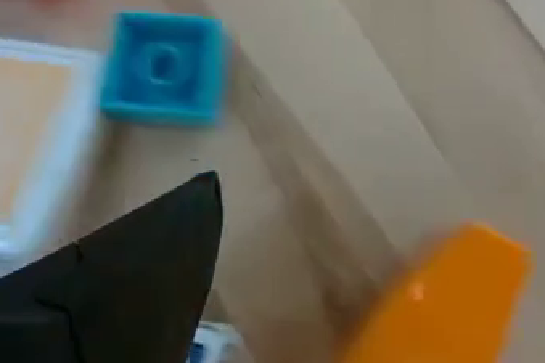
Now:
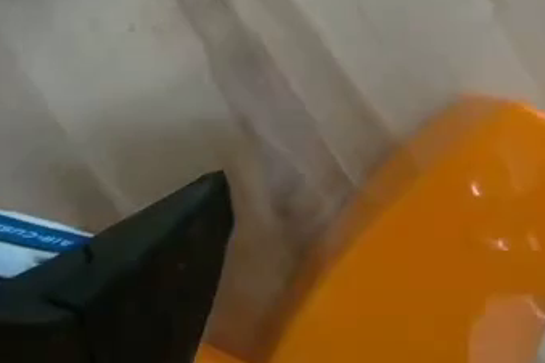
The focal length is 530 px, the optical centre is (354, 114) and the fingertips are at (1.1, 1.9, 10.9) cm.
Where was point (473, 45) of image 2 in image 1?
[446, 196]
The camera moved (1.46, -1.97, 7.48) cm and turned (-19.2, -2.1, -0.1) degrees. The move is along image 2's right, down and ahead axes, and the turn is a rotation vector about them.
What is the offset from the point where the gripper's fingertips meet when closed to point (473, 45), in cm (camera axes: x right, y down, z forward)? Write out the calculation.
Match in image 1: (446, 196)
Lens distortion: small
Without the rotation = (446, 196) rotated by (19.2, 2.1, 0.1) degrees = (467, 17)
Parallax in y = 17 − 45 = -28 px
Pixels from centre = 17 − 114 = -97 px
Depth = (focal length × move down − pixels from centre × move ahead) / parallax = (530 × (-1.97) − (-97) × 7.48) / (-28) = (-1044.1 − (-725.56)) / (-28) = -318.54 / (-28) = 11.4 cm
Right of the camera = (x − centre x) × depth / focal length = (473 − 354) × 11.4 / 530 = 2.6 cm
Down from the camera = (y − centre y) × depth / focal length = (45 − 114) × 11.4 / 530 = -1.5 cm
Offset = (right, down, depth) − fingertips = (2.6, -1.5, 11.4) − (1.1, 1.9, 10.9) = (1.5, -3.4, 0.5) cm
Between the fingers? no
